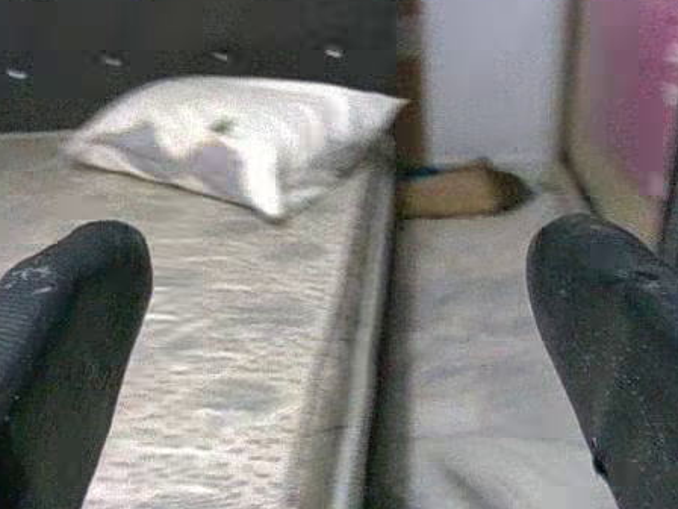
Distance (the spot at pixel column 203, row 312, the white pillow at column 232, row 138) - 34.5 centimetres.
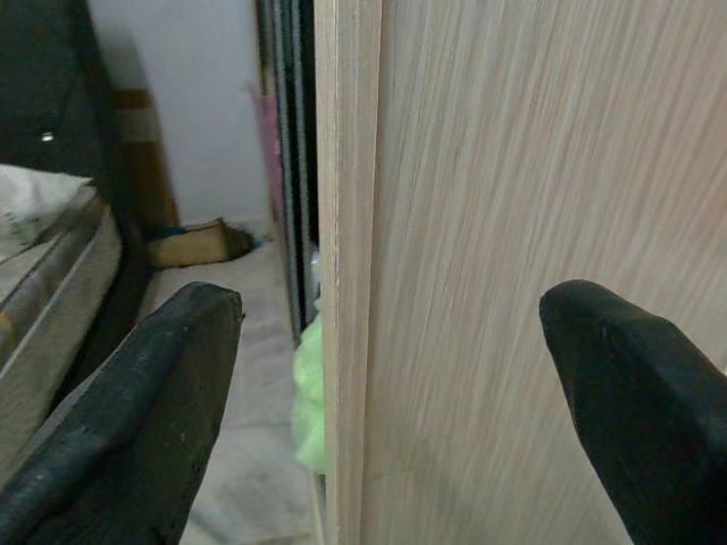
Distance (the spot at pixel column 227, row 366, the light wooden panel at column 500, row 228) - 14.4 centimetres.
